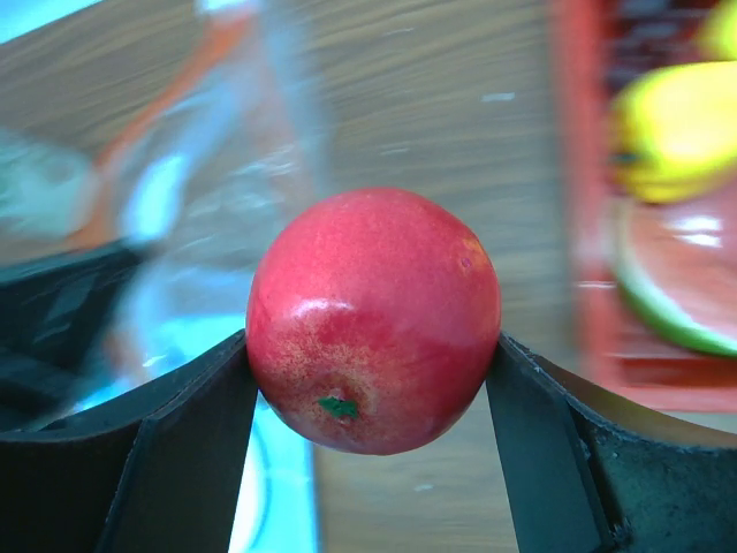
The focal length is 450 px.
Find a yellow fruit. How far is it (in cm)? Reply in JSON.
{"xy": [674, 118], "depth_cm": 25.9}
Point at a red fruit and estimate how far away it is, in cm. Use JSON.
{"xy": [374, 304], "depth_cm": 10.6}
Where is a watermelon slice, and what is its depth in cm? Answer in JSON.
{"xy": [674, 248], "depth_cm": 29.7}
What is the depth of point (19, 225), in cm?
48.1
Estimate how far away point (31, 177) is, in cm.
45.5
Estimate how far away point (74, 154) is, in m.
0.508
